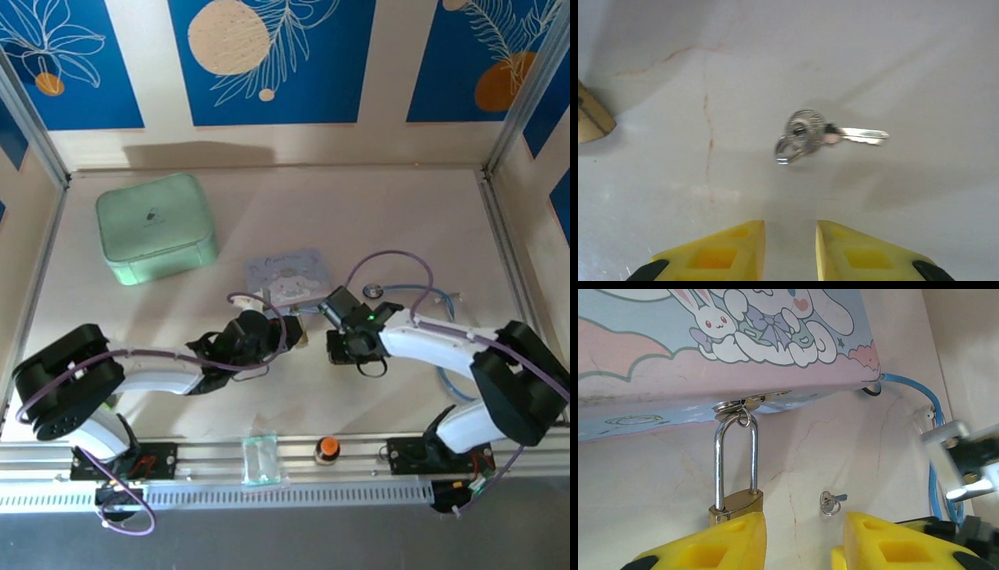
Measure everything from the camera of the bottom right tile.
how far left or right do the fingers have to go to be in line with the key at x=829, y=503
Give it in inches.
The off-center distance of the key at x=829, y=503 from the gripper centerline is 0.8 in right.
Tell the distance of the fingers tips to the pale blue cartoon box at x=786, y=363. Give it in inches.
Distance from the claw tips to the pale blue cartoon box at x=786, y=363 is estimated at 2.4 in.
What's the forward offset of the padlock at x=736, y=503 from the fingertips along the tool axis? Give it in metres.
Along where the gripper points, the separation between its tips and the padlock at x=736, y=503 is 0.038 m.
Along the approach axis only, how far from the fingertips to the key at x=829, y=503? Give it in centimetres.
The gripper's remaining advance to be level with the key at x=829, y=503 is 9.9 cm.
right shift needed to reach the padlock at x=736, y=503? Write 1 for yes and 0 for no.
0
